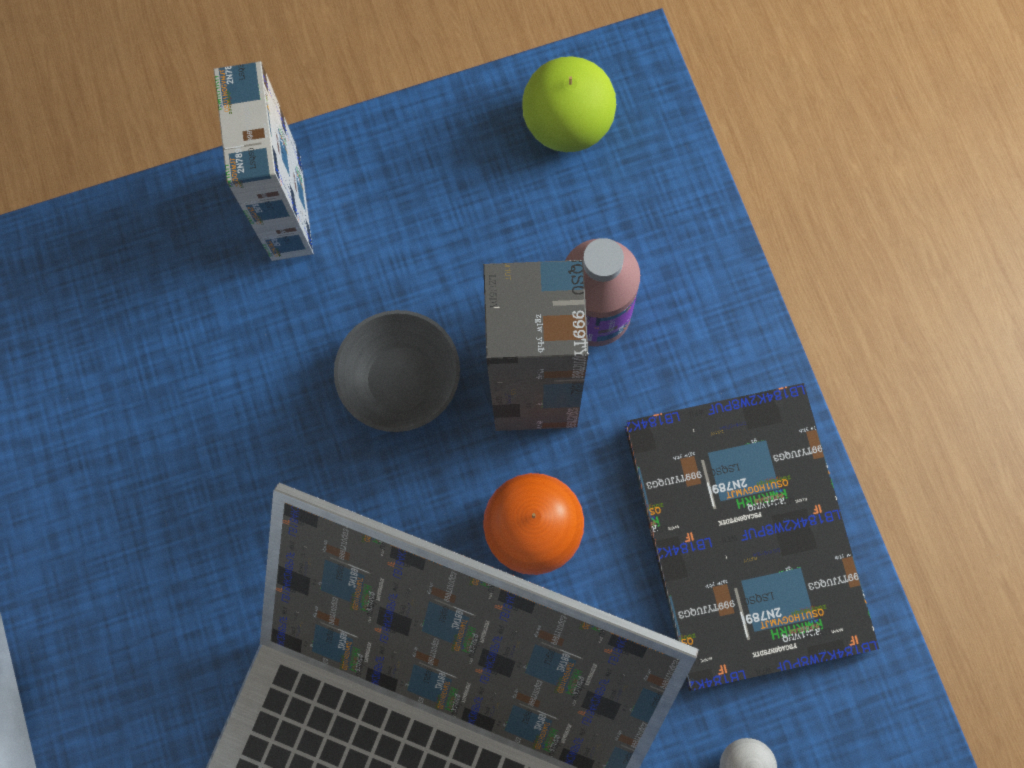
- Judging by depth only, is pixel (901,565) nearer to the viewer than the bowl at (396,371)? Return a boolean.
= False
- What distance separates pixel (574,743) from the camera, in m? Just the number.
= 0.94
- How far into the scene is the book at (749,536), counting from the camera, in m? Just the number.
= 1.00
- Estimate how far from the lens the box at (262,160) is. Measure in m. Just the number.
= 0.93
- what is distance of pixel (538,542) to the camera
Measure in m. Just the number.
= 0.96
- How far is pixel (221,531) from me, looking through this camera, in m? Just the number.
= 1.03
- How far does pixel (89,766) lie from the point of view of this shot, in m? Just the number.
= 0.99
